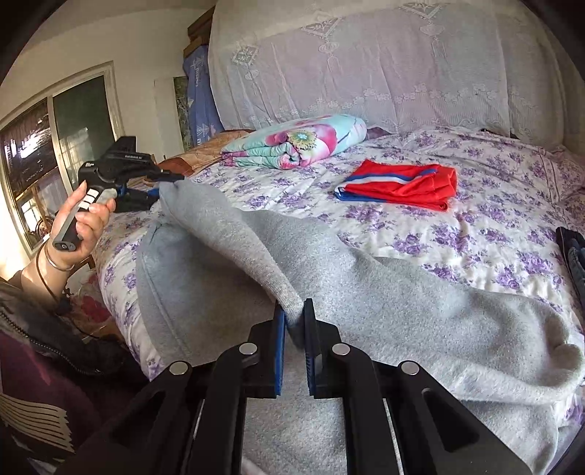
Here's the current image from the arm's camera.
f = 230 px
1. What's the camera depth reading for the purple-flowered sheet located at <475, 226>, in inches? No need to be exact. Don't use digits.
Eleven inches.
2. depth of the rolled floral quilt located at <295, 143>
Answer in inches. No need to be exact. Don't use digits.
Twenty-three inches.
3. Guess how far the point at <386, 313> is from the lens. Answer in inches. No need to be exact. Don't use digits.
Six inches.
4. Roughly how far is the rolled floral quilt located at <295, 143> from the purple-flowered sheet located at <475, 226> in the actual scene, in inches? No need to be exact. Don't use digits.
Twenty inches.
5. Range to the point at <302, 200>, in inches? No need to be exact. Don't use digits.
Eighteen inches.
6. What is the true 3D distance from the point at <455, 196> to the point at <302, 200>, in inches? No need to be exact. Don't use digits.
Thirteen inches.
